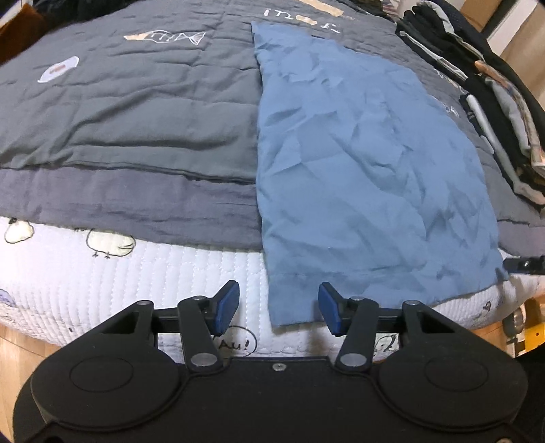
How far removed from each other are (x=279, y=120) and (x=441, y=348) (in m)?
0.21

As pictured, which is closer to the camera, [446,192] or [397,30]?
[446,192]

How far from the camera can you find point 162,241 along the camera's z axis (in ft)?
0.60

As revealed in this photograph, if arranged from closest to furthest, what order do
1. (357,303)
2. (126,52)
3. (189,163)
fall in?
(357,303), (189,163), (126,52)

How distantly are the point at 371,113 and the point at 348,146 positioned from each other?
0.255ft

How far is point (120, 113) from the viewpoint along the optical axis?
0.20m

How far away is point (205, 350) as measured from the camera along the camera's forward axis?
66 mm

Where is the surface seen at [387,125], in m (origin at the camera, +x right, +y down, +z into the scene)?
(0.126, -0.118, 0.265)

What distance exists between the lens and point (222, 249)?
0.20 m

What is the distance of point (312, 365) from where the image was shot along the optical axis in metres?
0.06

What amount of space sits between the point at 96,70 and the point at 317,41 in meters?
0.35

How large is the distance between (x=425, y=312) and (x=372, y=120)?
0.24 m

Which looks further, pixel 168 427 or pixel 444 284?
pixel 444 284

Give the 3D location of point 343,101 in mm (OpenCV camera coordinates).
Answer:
(72, -138, 255)

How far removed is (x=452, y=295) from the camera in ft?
0.72

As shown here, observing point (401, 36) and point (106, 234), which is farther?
point (401, 36)

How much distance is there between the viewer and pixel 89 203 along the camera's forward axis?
172 millimetres

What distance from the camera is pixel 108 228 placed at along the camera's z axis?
172mm

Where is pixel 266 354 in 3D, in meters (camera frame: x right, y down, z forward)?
(-0.010, 0.096, 0.172)

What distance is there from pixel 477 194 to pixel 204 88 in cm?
38.4

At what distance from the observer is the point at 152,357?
0.06 metres

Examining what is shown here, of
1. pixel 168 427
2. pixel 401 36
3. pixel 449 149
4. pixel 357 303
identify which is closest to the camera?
pixel 168 427
